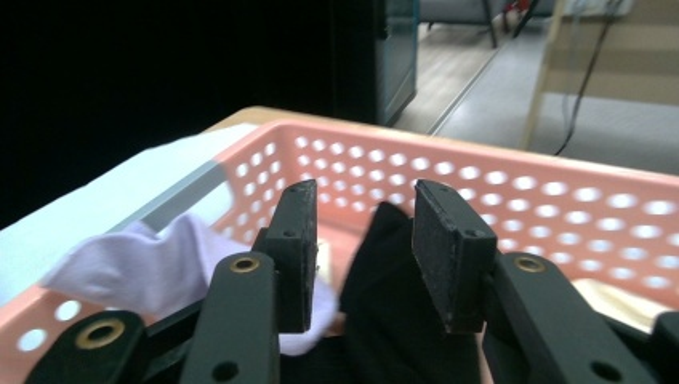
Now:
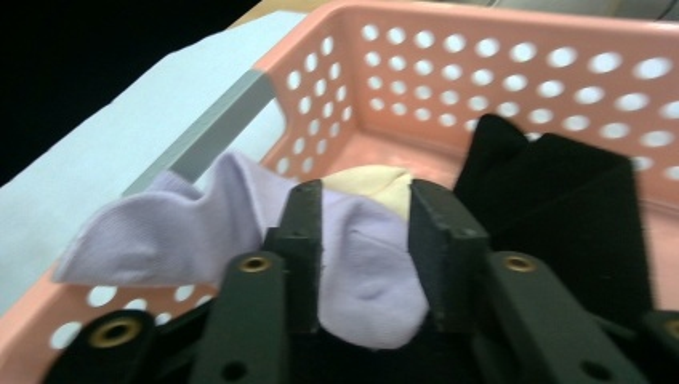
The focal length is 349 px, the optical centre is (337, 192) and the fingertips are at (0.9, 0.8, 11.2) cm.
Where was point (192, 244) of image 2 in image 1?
[147, 276]
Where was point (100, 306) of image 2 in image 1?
[65, 320]
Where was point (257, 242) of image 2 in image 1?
[199, 283]
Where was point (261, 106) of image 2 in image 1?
[214, 186]
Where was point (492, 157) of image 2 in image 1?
[383, 231]
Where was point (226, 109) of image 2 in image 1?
[188, 184]
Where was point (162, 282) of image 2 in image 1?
[119, 303]
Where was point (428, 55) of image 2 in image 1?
[341, 159]
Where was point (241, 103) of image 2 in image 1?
[200, 181]
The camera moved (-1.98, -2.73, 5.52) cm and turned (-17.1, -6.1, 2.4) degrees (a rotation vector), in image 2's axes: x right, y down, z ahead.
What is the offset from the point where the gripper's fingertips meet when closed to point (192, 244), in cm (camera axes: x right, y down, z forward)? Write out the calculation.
Match in image 1: (147, 276)
Lens distortion: small
Without the rotation = (147, 276) rotated by (17.1, 6.1, -2.4) degrees = (199, 175)
Disparity in y = 175 - 244 = -69 px
Pixels from centre = 175 - 192 = -17 px
Depth = (focal length × move down - pixels from centre × move ahead) / disparity = (349 × (-2.73) - (-17) × 5.52) / (-69) = (-952.77 - (-93.84)) / (-69) = -858.93 / (-69) = 12.4 cm
Right of the camera = (x - centre x) × depth / focal length = (192 - 337) × 12.4 / 349 = -5.2 cm
Down from the camera = (y - centre y) × depth / focal length = (244 - 192) × 12.4 / 349 = 1.8 cm
From the fingertips = (right, down, depth) - fingertips = (-5.2, 1.8, 12.4) - (0.9, 0.8, 11.2) = (-6.1, 1.0, 1.2) cm
If I closed now, would that point be between the fingertips? no
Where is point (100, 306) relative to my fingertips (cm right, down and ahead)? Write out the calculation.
Match in image 1: (65, 320)
Lens distortion: small
Without the rotation = (65, 320) rotated by (17.1, 6.1, -2.4) degrees = (137, 215)
Disparity in y = 215 - 306 = -91 px
Pixels from centre = 215 - 192 = 23 px
Depth = (focal length × move down - pixels from centre × move ahead) / disparity = (349 × (-2.73) - 23 × 5.52) / (-91) = (-952.77 - 126.96) / (-91) = -1079.73 / (-91) = 11.9 cm
Right of the camera = (x - centre x) × depth / focal length = (100 - 337) × 11.9 / 349 = -8.1 cm
Down from the camera = (y - centre y) × depth / focal length = (306 - 192) × 11.9 / 349 = 3.9 cm
From the fingertips = (right, down, depth) - fingertips = (-8.1, 3.9, 11.9) - (0.9, 0.8, 11.2) = (-9.0, 3.1, 0.7) cm
If I closed now, would that point be between the fingertips? no
